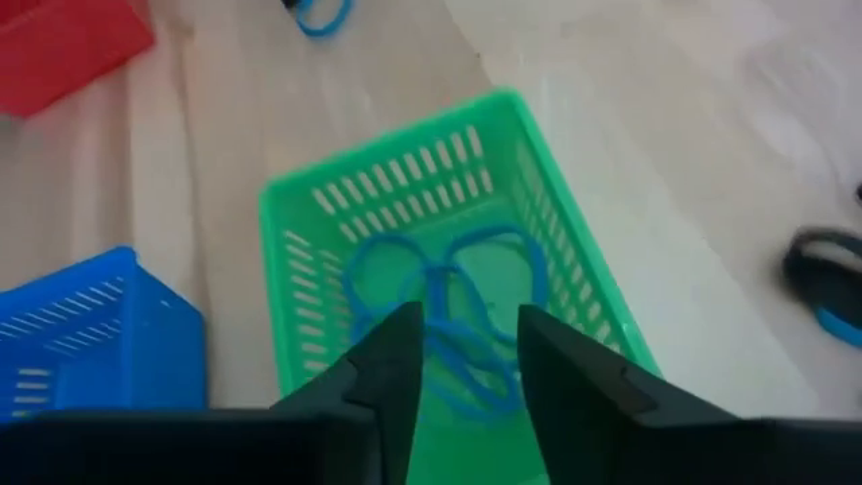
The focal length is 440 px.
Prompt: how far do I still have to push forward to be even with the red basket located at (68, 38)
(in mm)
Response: 239 mm

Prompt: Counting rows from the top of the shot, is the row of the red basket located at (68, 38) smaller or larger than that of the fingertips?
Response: smaller

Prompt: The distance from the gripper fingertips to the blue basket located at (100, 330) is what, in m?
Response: 0.215 m

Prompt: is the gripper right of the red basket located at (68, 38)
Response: yes

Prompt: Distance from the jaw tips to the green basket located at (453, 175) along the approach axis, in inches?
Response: 3.9 in

